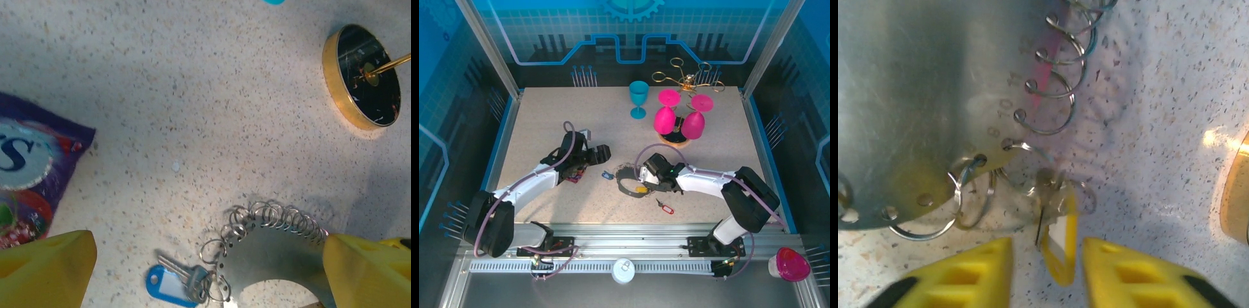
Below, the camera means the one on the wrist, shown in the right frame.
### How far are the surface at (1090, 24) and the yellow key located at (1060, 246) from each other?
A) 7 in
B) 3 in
B) 3 in

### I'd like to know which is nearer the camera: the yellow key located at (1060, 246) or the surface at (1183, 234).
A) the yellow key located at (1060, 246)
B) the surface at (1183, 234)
A) the yellow key located at (1060, 246)

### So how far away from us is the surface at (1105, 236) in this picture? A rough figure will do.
5 in

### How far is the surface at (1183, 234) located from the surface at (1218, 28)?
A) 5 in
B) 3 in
A) 5 in

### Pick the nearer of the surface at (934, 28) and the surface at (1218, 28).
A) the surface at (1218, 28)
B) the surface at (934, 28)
B) the surface at (934, 28)

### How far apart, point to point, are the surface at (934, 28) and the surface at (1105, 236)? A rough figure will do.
5 in

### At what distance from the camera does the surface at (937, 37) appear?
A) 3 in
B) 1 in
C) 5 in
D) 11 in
A) 3 in

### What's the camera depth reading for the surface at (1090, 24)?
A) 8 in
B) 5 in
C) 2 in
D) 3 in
D) 3 in

